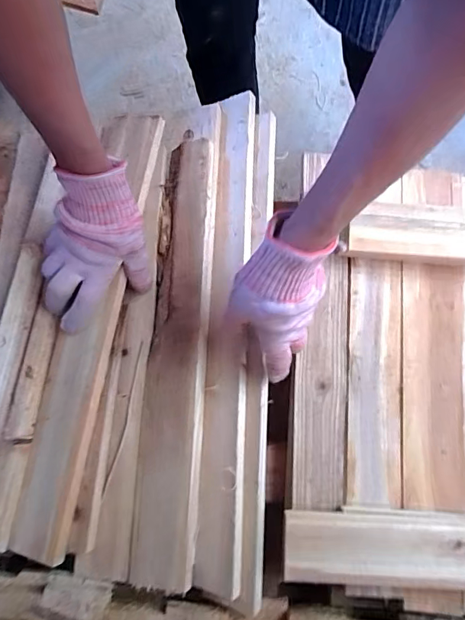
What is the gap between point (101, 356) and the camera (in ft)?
1.529

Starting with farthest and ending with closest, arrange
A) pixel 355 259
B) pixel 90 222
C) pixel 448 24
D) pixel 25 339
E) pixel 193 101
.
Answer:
pixel 193 101 → pixel 355 259 → pixel 25 339 → pixel 90 222 → pixel 448 24

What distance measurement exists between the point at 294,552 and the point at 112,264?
34.7cm

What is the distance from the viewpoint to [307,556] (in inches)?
16.95

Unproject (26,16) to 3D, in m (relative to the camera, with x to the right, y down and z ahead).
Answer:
(-0.150, -0.214, 0.315)

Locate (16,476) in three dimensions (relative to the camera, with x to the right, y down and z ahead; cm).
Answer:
(-22.5, 17.4, 45.1)

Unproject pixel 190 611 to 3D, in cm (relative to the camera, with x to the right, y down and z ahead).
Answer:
(-4.2, 30.3, 43.5)

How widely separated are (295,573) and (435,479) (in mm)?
184

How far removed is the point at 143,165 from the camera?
0.502 metres

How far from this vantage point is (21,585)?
17.38 inches

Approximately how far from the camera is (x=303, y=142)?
3.139 ft

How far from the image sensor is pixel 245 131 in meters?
0.543

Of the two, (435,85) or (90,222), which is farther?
(90,222)

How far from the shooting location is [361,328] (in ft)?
1.675

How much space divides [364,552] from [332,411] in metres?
0.140

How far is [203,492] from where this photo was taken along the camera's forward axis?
0.462 meters

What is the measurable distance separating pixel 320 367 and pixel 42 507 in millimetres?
332

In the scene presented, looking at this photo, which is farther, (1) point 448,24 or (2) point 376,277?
(2) point 376,277

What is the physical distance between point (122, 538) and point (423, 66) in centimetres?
48.5

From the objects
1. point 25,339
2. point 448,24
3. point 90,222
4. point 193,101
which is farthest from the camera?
point 193,101

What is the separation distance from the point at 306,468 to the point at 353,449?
5.8 cm

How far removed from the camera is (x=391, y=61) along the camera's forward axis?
0.902 ft

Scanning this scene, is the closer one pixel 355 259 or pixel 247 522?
pixel 247 522
